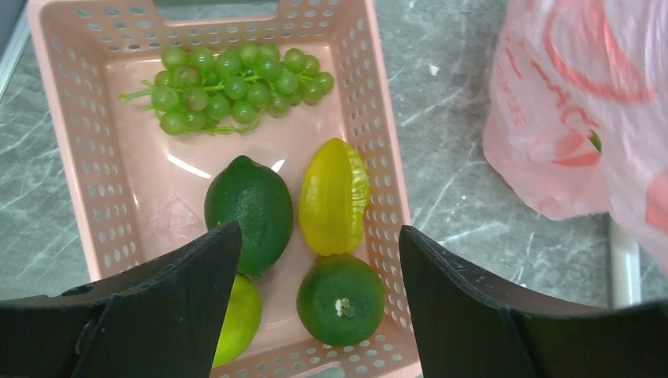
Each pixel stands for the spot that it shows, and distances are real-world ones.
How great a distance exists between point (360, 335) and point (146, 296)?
220 millimetres

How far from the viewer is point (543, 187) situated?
314mm

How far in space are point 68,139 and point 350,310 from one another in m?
0.216

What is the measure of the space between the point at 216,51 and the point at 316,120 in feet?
0.336

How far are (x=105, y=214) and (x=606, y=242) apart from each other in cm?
52.4

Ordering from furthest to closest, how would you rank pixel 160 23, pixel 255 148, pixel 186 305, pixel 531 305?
pixel 255 148
pixel 160 23
pixel 186 305
pixel 531 305

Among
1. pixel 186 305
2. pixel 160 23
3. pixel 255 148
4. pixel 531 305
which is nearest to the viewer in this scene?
pixel 531 305

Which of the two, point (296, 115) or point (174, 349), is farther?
point (296, 115)

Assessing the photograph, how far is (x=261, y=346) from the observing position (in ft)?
0.978

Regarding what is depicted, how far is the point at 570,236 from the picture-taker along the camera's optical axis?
397 mm

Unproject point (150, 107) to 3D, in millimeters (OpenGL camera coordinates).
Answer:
(-134, 61, -247)

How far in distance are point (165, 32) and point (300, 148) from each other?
13.6 centimetres

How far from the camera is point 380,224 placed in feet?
0.931

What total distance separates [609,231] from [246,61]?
0.459 metres

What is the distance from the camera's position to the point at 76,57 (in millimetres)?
223

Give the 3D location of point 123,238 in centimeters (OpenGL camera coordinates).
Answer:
(-14.9, -3.3, -24.0)

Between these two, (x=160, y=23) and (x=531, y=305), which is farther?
(x=160, y=23)

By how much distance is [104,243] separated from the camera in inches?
8.30

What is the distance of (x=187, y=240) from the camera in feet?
0.930

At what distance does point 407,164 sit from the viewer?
13.41 inches

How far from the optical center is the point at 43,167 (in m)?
0.260

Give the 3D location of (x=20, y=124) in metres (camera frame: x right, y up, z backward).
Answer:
(-0.239, 0.051, -0.256)

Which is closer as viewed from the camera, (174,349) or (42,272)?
(174,349)
